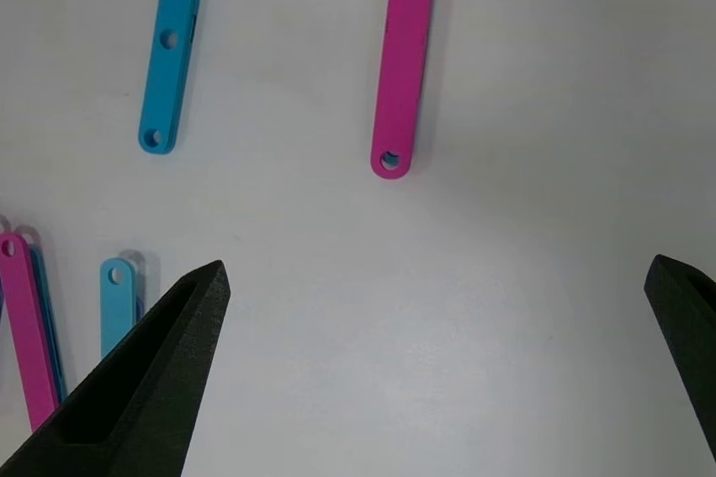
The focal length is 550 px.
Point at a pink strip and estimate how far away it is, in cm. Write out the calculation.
Pixel: (396, 63)
Edge pixels: (378, 81), (421, 86)
Apparent size = sqrt((421 - 378)^2 + (86 - 81)^2) = 43 px
Actual size: about 2.0 cm
Depth = focal length * actual size / apparent size = 550 * 2.0 / 43 = 25.6 cm
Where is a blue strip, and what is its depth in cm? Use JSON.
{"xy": [172, 82], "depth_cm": 28.0}
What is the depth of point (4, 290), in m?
0.314
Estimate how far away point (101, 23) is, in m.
0.291
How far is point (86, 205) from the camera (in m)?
0.308
